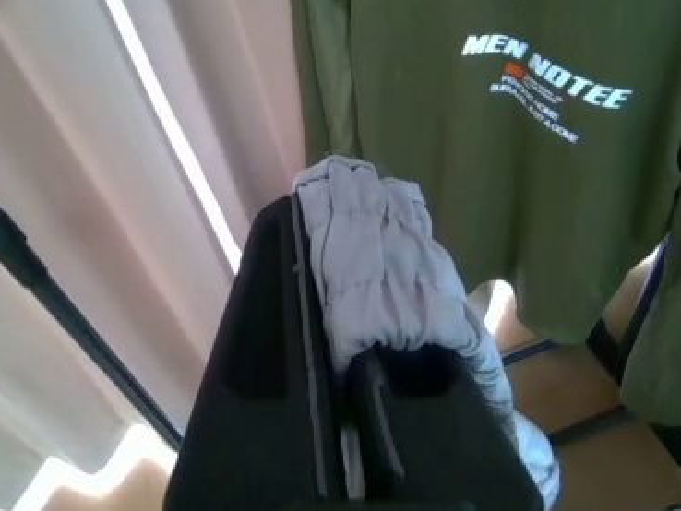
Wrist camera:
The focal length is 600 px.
**For this image, is the camera closer to the surface at 382,246 or not, when compared with the surface at 547,179?**
yes

**From this vantage point, how far off is the surface at 200,209 in millimetres? No need to be exact.**
751

**Checking: how far is the surface at 414,63 from my camera right now in millimetres? No need to be exact.**
571

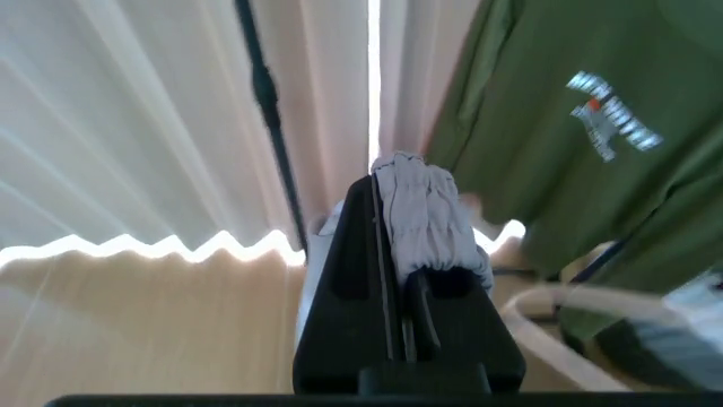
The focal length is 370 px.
**For this image, is the camera closer to the surface at 191,107 or not, when compared with the surface at 140,312?**
yes

**From this vantage point, how far off is the surface at 348,75 in millimetres? No need to be exact.**
692

**Checking: how far is the surface at 44,283 from my camera right now in millimetres? No need to be exact.**
1250

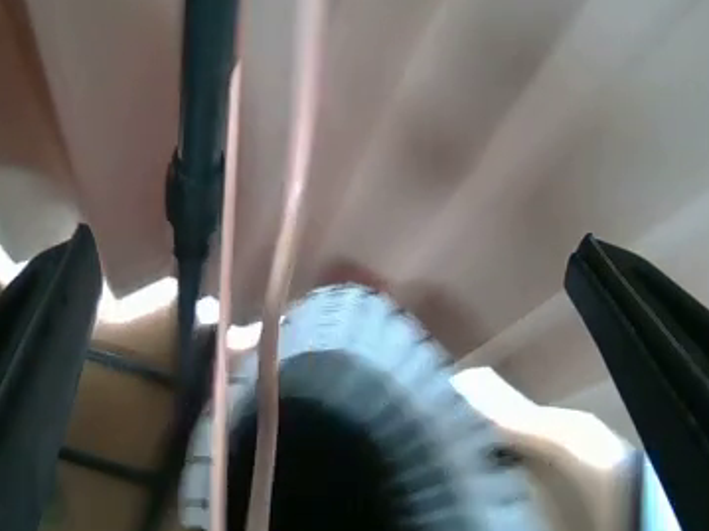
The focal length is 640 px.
**For this image, is the camera closer to the surface at 518,54 or not, when compared with the surface at 340,407?**
yes

**From this vantage point, how far off is the surface at 388,44 in millimetres? No need to be exact.**
526

**Checking: how far is the surface at 476,58 from my camera right now in millimetres? No need to be exact.**
531

